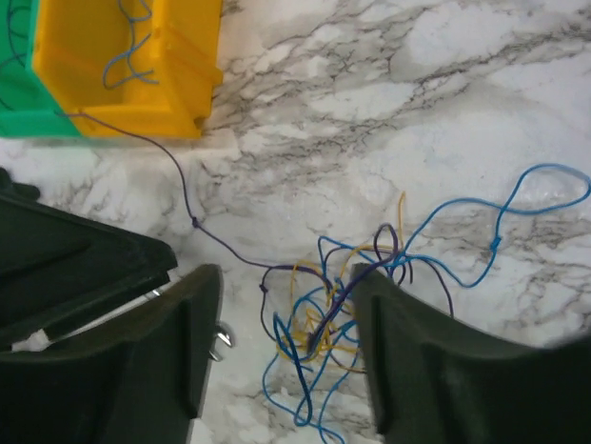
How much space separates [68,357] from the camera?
58 mm

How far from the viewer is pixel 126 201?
34.8 cm

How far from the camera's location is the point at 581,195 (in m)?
0.215

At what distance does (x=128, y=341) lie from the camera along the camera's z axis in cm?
7.4

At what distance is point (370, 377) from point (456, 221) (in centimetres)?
15.7

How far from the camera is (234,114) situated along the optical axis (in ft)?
1.014

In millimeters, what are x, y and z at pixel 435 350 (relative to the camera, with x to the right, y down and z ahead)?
(24, 22, 64)

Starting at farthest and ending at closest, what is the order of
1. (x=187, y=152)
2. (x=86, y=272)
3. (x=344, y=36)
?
(x=187, y=152) > (x=344, y=36) > (x=86, y=272)

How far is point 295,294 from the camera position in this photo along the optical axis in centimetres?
28.0

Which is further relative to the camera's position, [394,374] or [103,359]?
[394,374]

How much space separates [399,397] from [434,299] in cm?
17.6

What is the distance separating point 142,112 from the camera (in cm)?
29.0

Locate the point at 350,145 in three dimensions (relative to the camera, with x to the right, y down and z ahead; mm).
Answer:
(40, -55, 270)

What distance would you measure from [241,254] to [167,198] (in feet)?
0.291

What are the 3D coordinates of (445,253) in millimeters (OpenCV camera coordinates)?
(98, 21, 242)

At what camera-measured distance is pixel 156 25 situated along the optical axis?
24.3cm

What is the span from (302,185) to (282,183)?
0.055 feet

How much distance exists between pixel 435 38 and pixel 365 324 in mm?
218

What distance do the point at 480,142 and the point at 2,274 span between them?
0.853 feet

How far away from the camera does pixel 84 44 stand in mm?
310

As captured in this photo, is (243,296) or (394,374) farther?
(243,296)

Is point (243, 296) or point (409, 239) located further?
point (243, 296)

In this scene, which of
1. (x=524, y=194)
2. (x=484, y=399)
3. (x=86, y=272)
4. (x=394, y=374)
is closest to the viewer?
(x=484, y=399)
